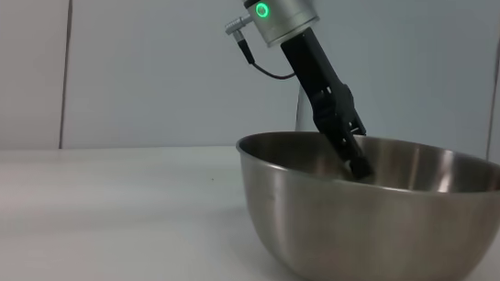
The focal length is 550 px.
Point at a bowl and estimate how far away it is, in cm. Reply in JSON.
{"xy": [405, 233], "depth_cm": 35.6}
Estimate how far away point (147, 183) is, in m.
0.664
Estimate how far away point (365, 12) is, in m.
0.908
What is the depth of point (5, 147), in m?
0.776
